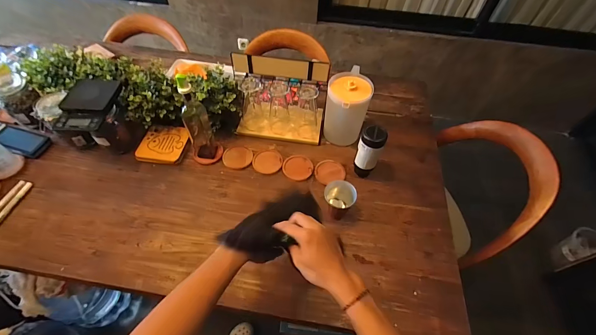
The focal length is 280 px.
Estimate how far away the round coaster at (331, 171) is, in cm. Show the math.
Edges: (313, 172), (346, 172)
True size ≈ 10.4 cm
Size in pixels = 346 - 313 = 33 px
Depth = focal length · true size / size in pixels = 280 · 10.4 / 33 = 88.2 cm
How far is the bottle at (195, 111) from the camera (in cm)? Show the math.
Edges: (180, 73), (208, 159)
True size ≈ 26.6 cm
Size in pixels = √((208 - 180)² + (159 - 73)²) = 90 px
Depth = focal length · true size / size in pixels = 280 · 26.6 / 90 = 82.8 cm
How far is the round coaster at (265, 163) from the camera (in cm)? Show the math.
Edges: (251, 162), (282, 162)
True size ≈ 10.3 cm
Size in pixels = 282 - 251 = 31 px
Depth = focal length · true size / size in pixels = 280 · 10.3 / 31 = 93.0 cm
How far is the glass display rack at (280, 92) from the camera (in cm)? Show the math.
Edges: (232, 67), (330, 67)
True size ≈ 32.4 cm
Size in pixels = 330 - 232 = 98 px
Depth = focal length · true size / size in pixels = 280 · 32.4 / 98 = 92.6 cm
